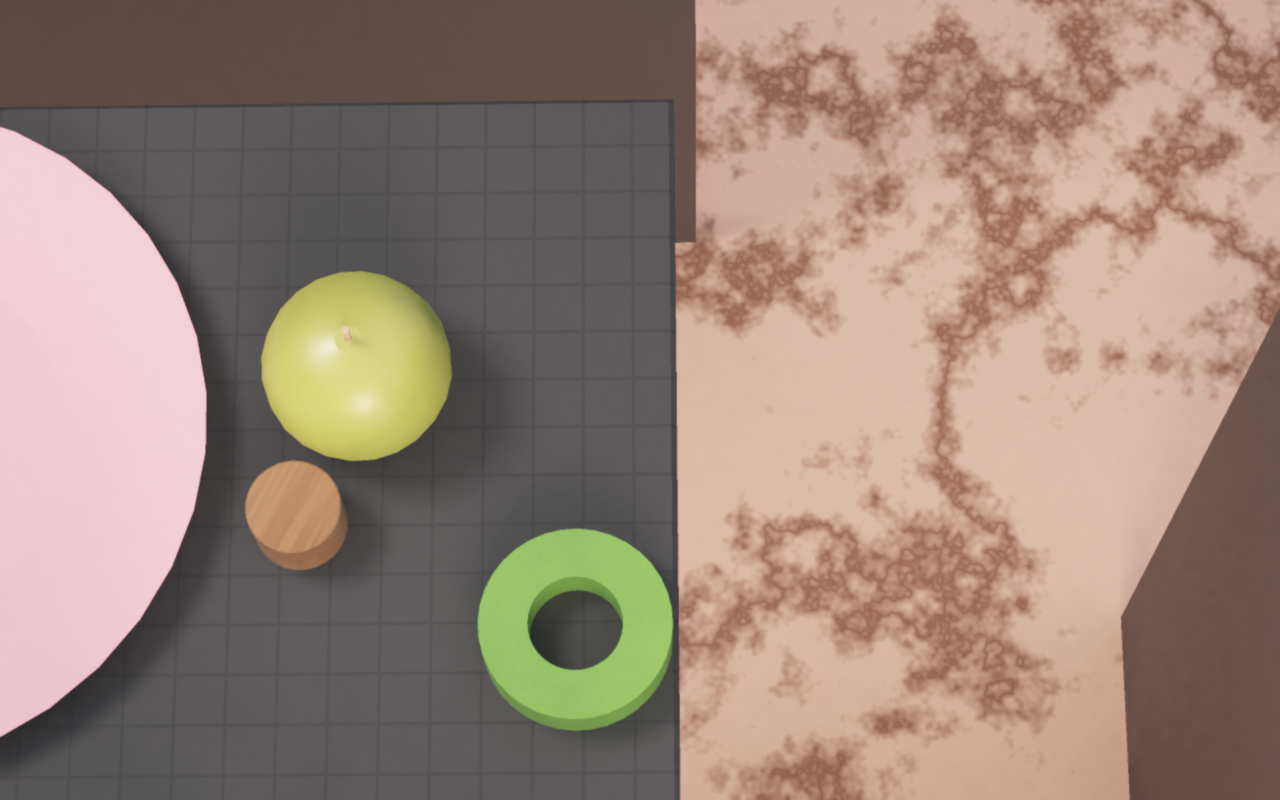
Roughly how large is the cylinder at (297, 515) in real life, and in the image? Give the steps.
True size ≈ 3.7 cm
Edges: (273, 466), (321, 564)
Size in pixels = √((321 - 273)² + (564 - 466)²) = 109 px
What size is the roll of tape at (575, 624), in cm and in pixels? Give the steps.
True size ≈ 6.7 cm
Edges: (575, 529), (575, 730)
Size in pixels = 730 - 529 = 201 px
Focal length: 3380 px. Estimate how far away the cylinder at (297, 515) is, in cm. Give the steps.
Distance from the camera = focal length · true size / size in pixels = 3380 · 3.7 / 109 = 114.7 cm
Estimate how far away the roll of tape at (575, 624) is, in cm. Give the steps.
Distance from the camera = focal length · true size / size in pixels = 3380 · 6.7 / 201 = 112.7 cm
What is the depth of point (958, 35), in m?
2.120
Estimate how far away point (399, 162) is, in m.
1.194
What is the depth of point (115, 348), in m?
1.164
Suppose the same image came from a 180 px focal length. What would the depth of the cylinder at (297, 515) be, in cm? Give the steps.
Distance from the camera = focal length · true size / size in pixels = 180 · 3.7 / 109 = 6.1 cm
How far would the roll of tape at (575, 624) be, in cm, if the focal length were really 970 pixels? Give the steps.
Distance from the camera = focal length · true size / size in pixels = 970 · 6.7 / 201 = 32.3 cm
